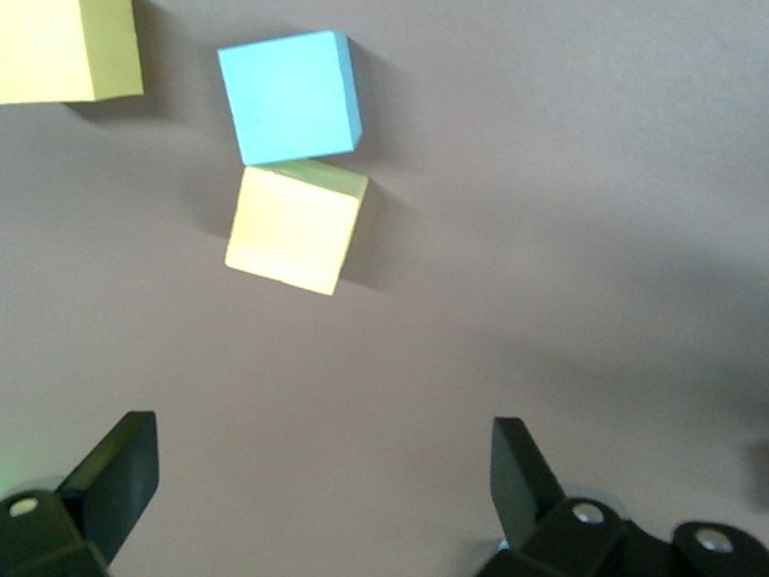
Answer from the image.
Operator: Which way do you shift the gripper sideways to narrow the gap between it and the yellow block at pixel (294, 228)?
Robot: Left.
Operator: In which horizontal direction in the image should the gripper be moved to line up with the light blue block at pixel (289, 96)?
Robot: Left.
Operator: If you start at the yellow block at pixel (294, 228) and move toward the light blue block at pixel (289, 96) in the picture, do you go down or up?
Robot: Up.
